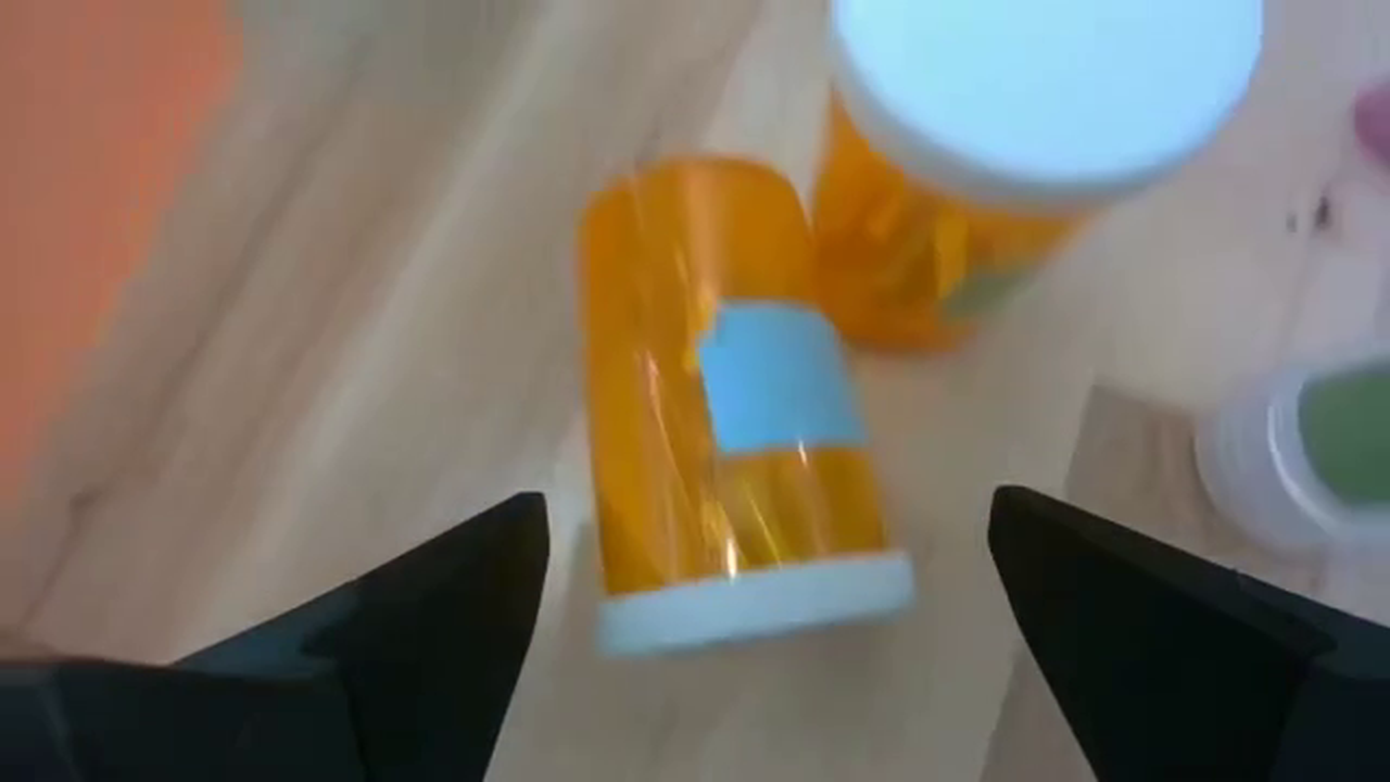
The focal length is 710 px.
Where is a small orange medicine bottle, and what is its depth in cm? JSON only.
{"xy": [728, 470], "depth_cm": 8.7}
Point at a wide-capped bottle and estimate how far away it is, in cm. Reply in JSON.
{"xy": [1021, 131], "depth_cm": 7.0}
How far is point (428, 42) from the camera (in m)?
0.16
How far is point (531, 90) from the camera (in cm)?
15.2
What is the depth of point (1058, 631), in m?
0.09
